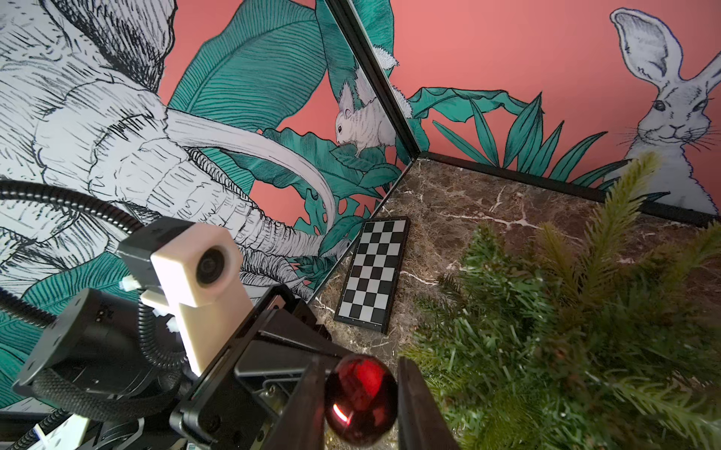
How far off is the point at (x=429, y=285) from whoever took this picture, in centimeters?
about 57.0cm
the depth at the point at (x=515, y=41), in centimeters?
about 39.5cm
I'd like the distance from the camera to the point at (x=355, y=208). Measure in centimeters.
about 79.5cm
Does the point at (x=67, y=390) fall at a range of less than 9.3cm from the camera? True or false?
false
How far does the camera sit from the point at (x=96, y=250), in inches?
about 18.2in
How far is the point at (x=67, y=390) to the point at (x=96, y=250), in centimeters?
about 45.2cm
